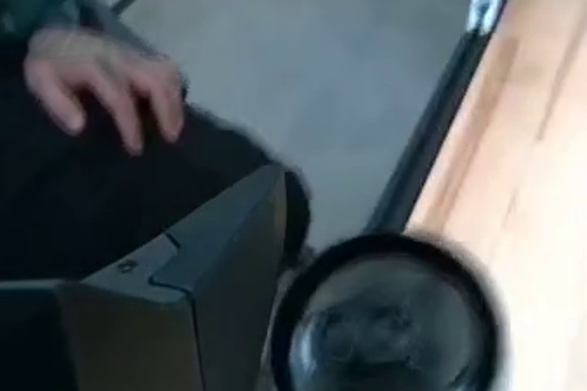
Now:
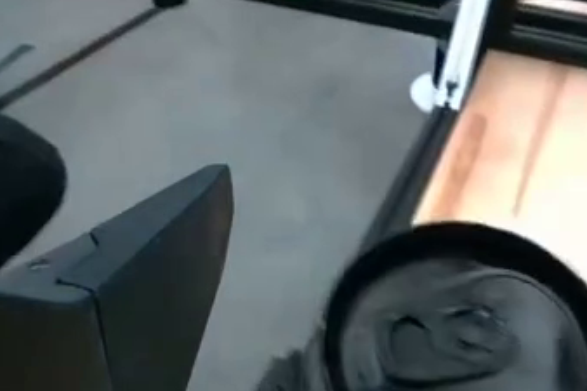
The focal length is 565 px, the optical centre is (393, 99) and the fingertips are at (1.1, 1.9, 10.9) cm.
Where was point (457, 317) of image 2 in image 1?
[376, 318]
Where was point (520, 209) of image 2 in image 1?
[545, 132]
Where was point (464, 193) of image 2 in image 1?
[492, 119]
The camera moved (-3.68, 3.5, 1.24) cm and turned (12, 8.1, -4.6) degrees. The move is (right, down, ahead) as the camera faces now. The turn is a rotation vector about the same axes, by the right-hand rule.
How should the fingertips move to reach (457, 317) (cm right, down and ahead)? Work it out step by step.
In image 1: (376, 318)
Lens distortion: small
With the camera's turn undone = (376, 318) rotated by (-12, -8.1, 4.6) degrees = (263, 468)
Shift in x = 263 − 457 = -194 px
Pixels from centre = 263 − 393 = -130 px
Depth = (focal length × move right − pixels from centre × move ahead) / shift = (565 × (-3.68) − (-130) × 1.24) / (-194) = (-2079.2 − (-161.2)) / (-194) = -1918 / (-194) = 9.9 cm
Right of the camera = (x − centre x) × depth / focal length = (457 − 393) × 9.9 / 565 = 1.1 cm
Down from the camera = (y − centre y) × depth / focal length = (317 − 99) × 9.9 / 565 = 3.8 cm
From the fingertips = (right, down, depth) − fingertips = (1.1, 3.8, 9.9) − (1.1, 1.9, 10.9) = (0.0, 1.9, -1.0) cm
Between the fingers? maybe
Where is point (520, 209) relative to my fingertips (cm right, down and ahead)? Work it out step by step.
In image 1: (545, 132)
Lens distortion: small
With the camera's turn undone = (545, 132) rotated by (-12, -8.1, 4.6) degrees = (458, 261)
Shift in x = 458 − 520 = -62 px
Pixels from centre = 458 − 393 = 65 px
Depth = (focal length × move right − pixels from centre × move ahead) / shift = (565 × (-3.68) − 65 × 1.24) / (-62) = (-2079.2 − 80.6) / (-62) = -2159.8 / (-62) = 34.8 cm
Right of the camera = (x − centre x) × depth / focal length = (520 − 393) × 34.8 / 565 = 7.8 cm
Down from the camera = (y − centre y) × depth / focal length = (209 − 99) × 34.8 / 565 = 6.8 cm
From the fingertips = (right, down, depth) − fingertips = (7.8, 6.8, 34.8) − (1.1, 1.9, 10.9) = (6.7, 4.9, 23.9) cm
Between the fingers? no
